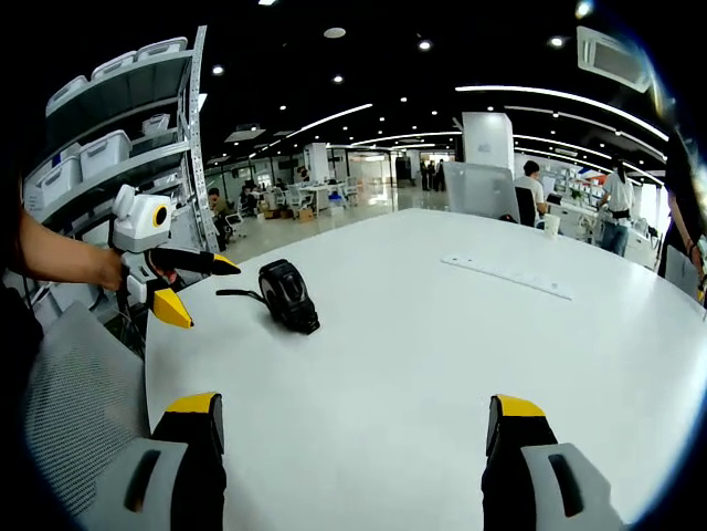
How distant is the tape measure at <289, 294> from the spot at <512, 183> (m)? about 1.26 m
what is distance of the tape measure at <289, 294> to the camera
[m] about 0.29 m
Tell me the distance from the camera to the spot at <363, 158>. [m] about 5.19 m
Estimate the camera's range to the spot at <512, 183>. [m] about 0.96 m
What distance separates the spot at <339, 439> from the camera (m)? about 0.16 m
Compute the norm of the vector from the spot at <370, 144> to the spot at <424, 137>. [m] about 1.39 m
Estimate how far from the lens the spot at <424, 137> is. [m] about 4.85 m
